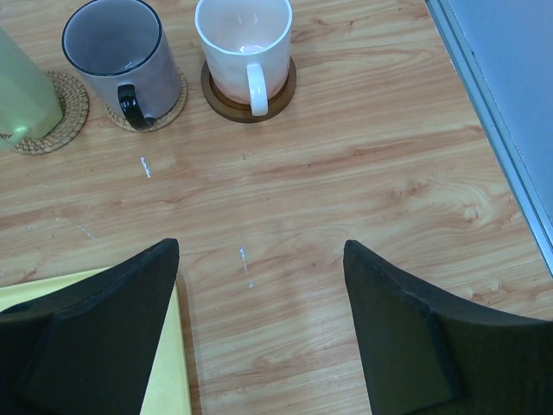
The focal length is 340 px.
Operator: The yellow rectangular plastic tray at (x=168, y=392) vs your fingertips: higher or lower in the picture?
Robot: lower
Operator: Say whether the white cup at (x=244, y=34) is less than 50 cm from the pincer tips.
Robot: yes
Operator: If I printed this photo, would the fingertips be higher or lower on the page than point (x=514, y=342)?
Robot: higher
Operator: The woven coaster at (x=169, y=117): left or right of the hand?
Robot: left
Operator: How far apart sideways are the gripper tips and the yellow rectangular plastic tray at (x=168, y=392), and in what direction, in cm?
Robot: 8.9 left
